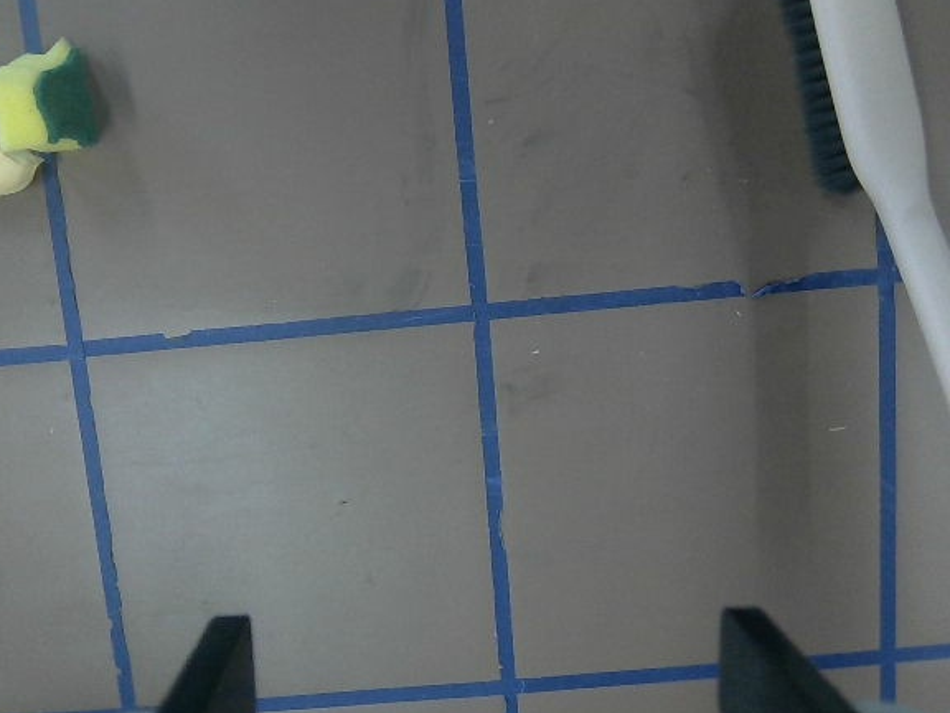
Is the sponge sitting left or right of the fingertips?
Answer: Left, judging by the image.
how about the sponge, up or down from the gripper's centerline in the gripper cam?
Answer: Head up to aim at the sponge.
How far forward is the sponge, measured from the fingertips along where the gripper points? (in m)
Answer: The sponge: 0.249 m.
